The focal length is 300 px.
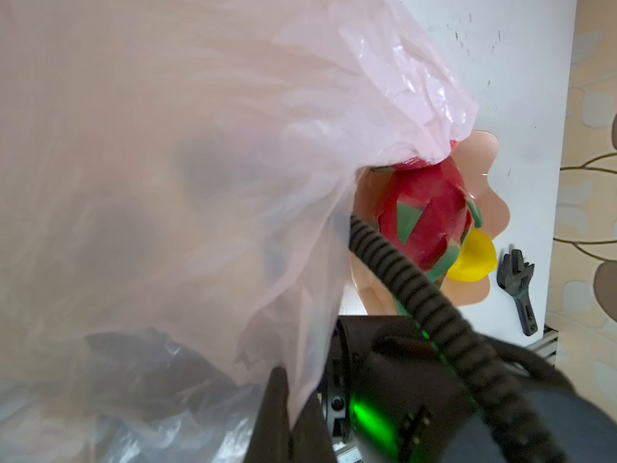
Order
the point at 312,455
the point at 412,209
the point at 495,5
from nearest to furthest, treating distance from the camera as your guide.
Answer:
the point at 312,455, the point at 412,209, the point at 495,5

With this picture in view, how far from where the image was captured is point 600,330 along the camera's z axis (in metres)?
0.626

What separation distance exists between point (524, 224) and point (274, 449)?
0.639 meters

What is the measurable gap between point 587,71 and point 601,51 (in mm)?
32

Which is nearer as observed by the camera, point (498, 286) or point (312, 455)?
point (312, 455)

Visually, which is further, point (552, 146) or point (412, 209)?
point (552, 146)

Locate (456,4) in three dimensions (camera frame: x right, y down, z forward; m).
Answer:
(0.196, -0.285, 0.398)

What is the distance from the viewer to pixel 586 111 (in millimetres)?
594

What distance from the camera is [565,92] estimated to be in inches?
22.68

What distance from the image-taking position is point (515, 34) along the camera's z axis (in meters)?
0.474

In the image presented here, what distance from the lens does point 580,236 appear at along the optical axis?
2.067 feet

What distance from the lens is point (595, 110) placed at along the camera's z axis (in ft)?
1.915

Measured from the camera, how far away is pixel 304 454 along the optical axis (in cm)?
6.5

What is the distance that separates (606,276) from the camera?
1.993 ft

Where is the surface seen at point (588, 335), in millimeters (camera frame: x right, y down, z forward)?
(569, 198, 644)

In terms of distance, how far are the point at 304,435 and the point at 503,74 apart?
573 millimetres

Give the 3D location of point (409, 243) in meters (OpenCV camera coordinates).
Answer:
(0.102, 0.011, 0.310)

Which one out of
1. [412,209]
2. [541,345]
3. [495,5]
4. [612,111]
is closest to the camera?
[412,209]

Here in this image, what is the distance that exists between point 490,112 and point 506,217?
17.0 cm

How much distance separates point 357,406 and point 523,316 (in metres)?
0.610

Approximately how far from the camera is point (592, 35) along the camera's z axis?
0.567 meters

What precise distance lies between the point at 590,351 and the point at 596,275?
5.81 inches
